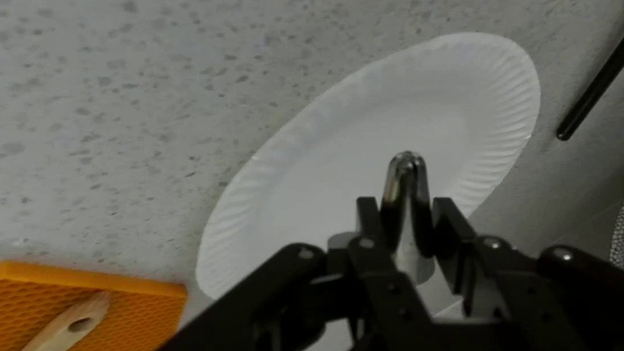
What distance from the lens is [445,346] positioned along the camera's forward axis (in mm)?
77

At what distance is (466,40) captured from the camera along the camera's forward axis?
183 millimetres

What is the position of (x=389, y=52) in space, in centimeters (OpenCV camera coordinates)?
(3.4, -5.4, 18.2)

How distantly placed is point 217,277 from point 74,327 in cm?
7.0

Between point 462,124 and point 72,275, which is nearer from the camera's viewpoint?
point 72,275

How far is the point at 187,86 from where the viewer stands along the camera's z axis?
15.6 cm

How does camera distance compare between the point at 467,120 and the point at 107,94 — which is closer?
the point at 107,94

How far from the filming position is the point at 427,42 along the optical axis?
0.177 m

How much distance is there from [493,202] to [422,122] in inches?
6.85

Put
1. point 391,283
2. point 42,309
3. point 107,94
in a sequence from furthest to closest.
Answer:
point 42,309
point 107,94
point 391,283

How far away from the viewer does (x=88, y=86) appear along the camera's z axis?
0.464 ft

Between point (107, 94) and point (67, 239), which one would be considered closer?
point (107, 94)

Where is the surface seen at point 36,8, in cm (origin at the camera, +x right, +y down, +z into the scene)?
(-7.7, -4.7, 12.0)

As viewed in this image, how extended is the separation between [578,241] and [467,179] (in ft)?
1.326

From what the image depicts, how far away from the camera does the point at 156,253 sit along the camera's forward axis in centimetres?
21.7

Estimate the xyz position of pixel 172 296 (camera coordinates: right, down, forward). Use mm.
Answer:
(-78, 68, 237)

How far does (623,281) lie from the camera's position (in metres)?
0.104

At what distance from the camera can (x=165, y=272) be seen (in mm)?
232

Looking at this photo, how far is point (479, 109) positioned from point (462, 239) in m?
0.129

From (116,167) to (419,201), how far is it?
0.390 ft

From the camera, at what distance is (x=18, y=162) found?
15.1cm

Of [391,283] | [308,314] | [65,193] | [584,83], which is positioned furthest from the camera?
[584,83]

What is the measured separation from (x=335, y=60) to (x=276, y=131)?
0.041 metres
